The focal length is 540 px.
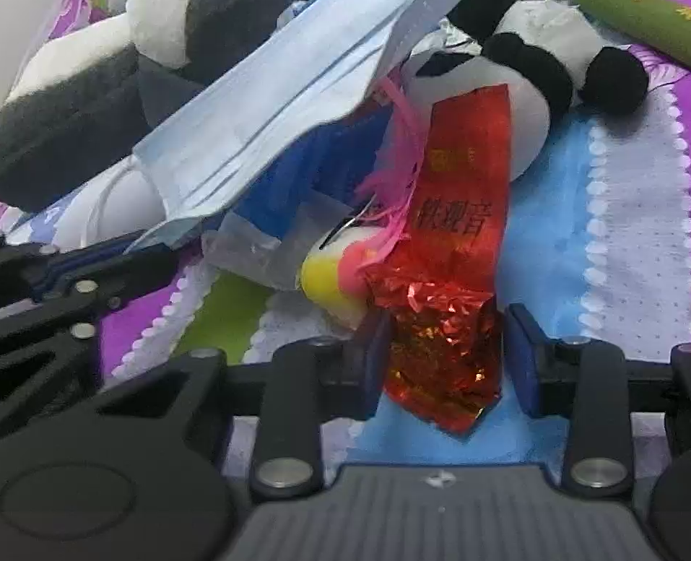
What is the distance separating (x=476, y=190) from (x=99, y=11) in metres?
0.767

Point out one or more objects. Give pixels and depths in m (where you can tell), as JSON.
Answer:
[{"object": "mask", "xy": [305, 84]}, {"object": "red foil packet", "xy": [457, 264], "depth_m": 0.159}, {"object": "panda plush", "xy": [536, 62], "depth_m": 0.189}, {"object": "yellow-and-pink toy", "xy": [327, 279], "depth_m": 0.194}, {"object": "long green plush stick", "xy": [688, 33], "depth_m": 0.192}]

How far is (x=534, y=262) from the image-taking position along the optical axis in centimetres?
18.7

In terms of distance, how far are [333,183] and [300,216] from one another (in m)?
0.021

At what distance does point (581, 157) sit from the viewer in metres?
0.205

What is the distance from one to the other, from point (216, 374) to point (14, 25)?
4.735 feet

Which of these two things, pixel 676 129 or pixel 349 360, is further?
pixel 676 129

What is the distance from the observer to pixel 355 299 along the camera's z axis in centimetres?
18.9

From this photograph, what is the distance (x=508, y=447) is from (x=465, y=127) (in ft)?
0.334

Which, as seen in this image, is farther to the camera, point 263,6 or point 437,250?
point 263,6

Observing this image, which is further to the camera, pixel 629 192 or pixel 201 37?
pixel 201 37

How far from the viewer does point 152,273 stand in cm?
20.0

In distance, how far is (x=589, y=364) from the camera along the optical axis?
0.283 ft

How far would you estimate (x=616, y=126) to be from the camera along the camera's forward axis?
0.204 meters

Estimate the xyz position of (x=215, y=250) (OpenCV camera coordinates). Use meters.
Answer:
(-0.052, -0.011, 0.210)

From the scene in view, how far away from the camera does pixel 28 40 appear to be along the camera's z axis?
3.690 ft

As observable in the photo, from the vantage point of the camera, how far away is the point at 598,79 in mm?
200

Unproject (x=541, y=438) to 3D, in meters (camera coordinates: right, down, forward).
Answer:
(0.055, 0.048, 0.145)
